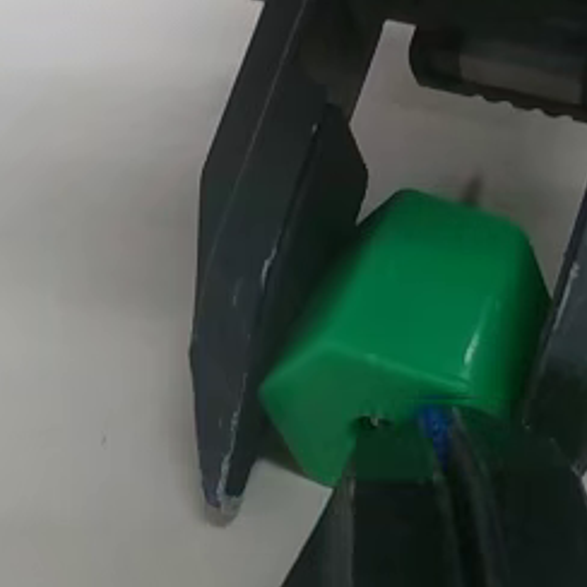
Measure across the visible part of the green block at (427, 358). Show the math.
True size ≈ 2.7 cm
Edge pixels: (317, 295), (510, 407)
Apparent size = √((510 − 317)² + (407 − 295)²) = 223 px
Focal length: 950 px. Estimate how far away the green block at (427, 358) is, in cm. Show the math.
Depth = focal length × true size / apparent size = 950 × 2.7 / 223 = 11.5 cm
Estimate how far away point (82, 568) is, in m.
0.110
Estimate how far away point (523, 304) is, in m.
0.118
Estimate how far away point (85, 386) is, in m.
0.124
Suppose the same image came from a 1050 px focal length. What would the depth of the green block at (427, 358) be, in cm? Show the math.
Depth = focal length × true size / apparent size = 1050 × 2.7 / 223 = 12.7 cm
